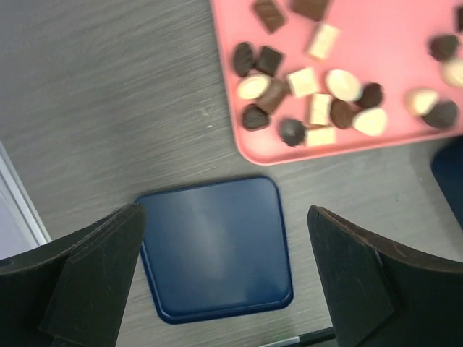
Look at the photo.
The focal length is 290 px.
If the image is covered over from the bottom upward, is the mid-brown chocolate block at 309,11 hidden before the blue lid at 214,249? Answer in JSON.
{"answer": "no"}
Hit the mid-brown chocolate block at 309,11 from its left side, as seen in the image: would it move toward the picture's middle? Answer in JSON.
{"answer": "no"}
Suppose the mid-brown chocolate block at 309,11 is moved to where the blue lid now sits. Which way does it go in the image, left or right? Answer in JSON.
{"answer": "left"}
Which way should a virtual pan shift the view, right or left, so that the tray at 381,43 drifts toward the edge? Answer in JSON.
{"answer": "left"}
